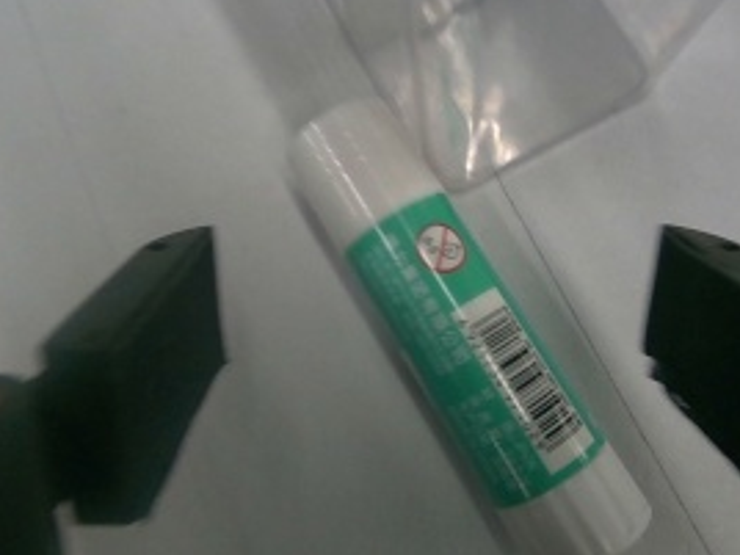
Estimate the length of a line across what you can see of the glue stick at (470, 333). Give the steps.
True size: about 2.4 cm
Edge pixels: (414, 371), (515, 304)
Apparent size = sqrt((515 - 414)^2 + (371 - 304)^2) = 121 px
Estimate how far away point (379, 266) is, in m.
0.118
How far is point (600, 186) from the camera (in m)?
0.138
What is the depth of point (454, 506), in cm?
12.7
